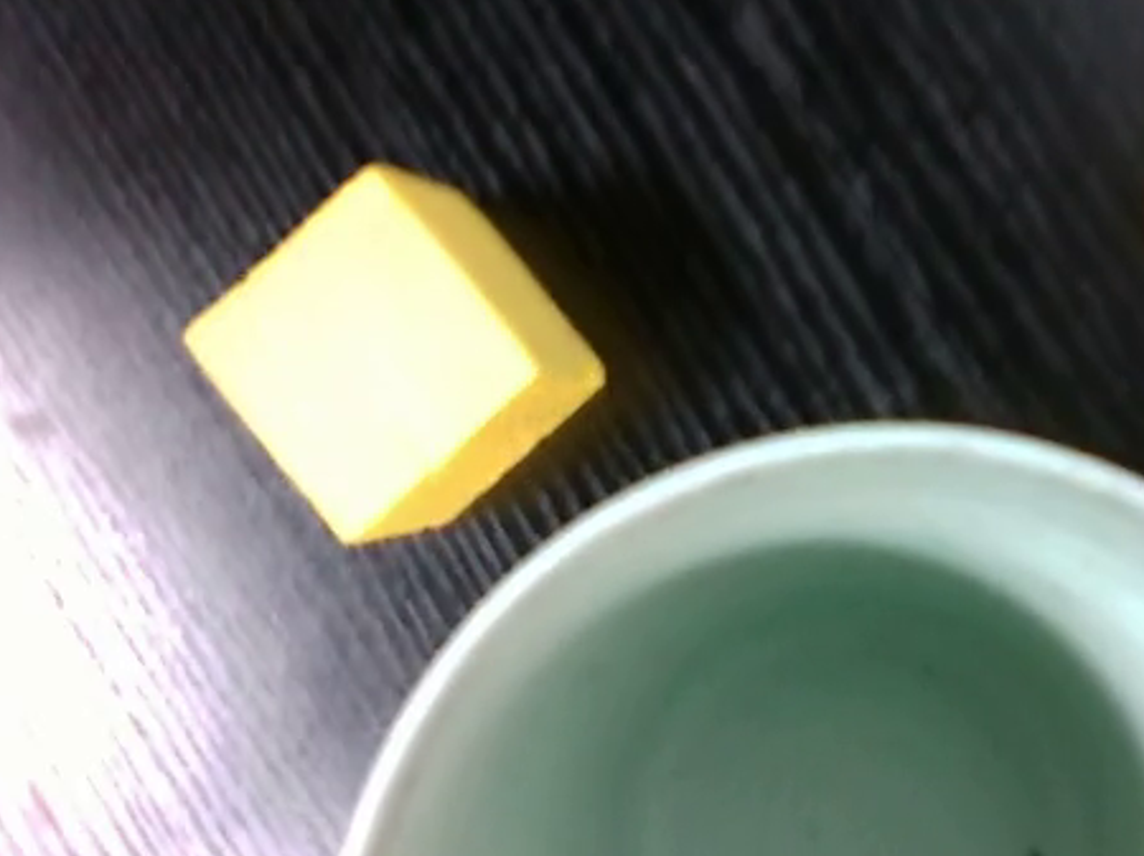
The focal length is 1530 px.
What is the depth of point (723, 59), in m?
0.232
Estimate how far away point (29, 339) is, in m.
0.254
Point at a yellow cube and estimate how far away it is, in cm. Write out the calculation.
Location: (390, 351)
Opposite edges: (291, 237), (498, 478)
Size in the image = √((498 − 291)² + (478 − 237)²) = 318 px
Real size ≈ 4.7 cm
Depth = focal length × real size / size in the image = 1530 × 4.7 / 318 = 22.6 cm
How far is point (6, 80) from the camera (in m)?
0.252
